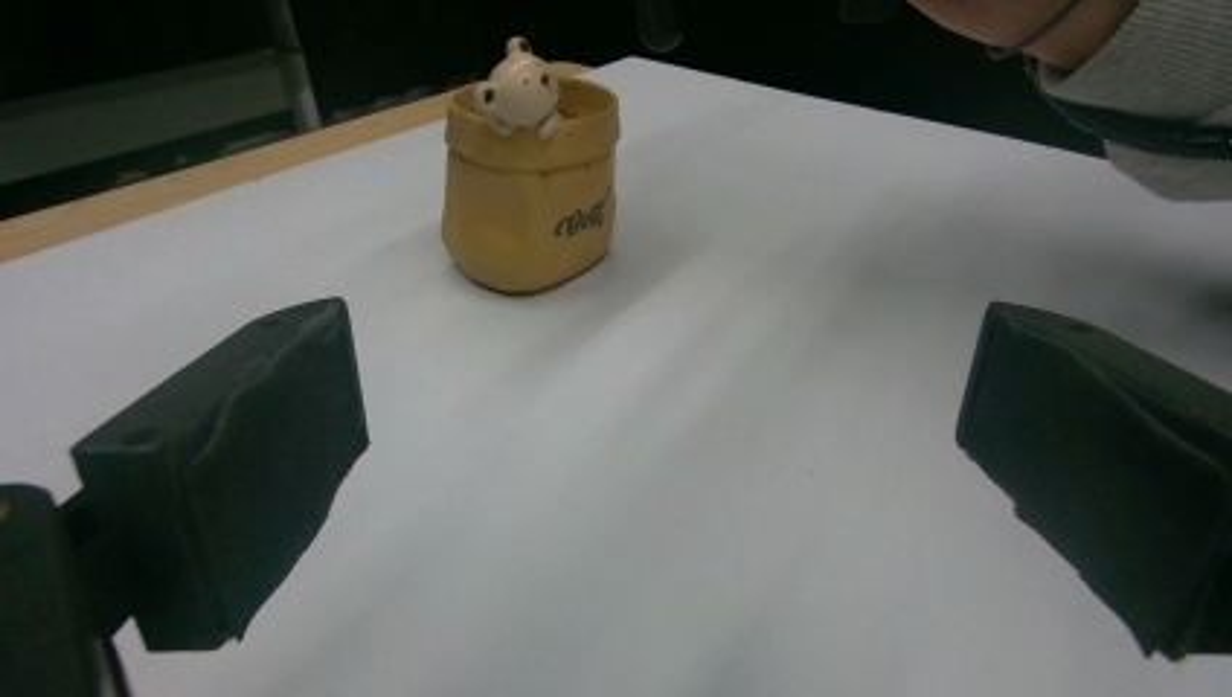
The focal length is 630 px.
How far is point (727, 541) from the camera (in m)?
0.193
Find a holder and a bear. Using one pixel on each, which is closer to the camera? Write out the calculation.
Holder: at (530, 190), depth ≈ 26.3 cm
Bear: at (518, 88), depth ≈ 23.2 cm
Compare the depths: 23.2 < 26.3
Answer: bear
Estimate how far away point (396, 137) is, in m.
0.448
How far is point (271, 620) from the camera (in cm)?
16.8
